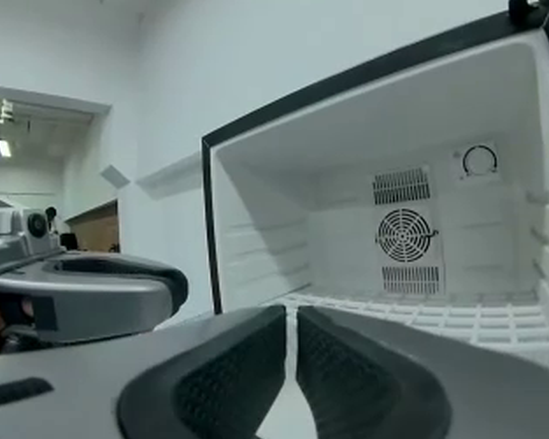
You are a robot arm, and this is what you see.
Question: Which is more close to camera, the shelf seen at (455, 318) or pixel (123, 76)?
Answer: the shelf seen at (455, 318)

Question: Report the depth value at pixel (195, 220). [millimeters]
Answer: 1705mm

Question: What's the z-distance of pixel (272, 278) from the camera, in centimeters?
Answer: 43.0cm

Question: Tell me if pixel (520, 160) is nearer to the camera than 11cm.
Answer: nope

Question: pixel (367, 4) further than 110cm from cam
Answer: nope

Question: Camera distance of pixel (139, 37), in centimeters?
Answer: 207.9cm

